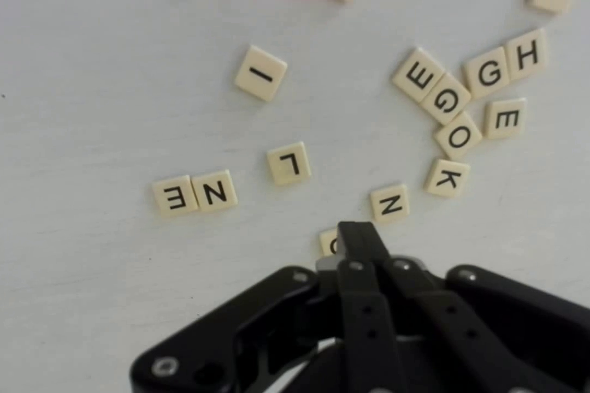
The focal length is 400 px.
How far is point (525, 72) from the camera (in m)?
0.19
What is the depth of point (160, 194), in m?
0.19
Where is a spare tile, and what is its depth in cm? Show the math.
Pixel: (459, 136)
Opposite edges: (441, 148), (475, 124)
Apparent size = sqrt((475 - 441)^2 + (148 - 124)^2) = 42 px
True size ≈ 2.0 cm
Distance from the camera = focal length * true size / apparent size = 400 * 2.0 / 42 = 19.0 cm
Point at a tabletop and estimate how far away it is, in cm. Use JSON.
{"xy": [87, 305], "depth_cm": 22.0}
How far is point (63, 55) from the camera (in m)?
0.17
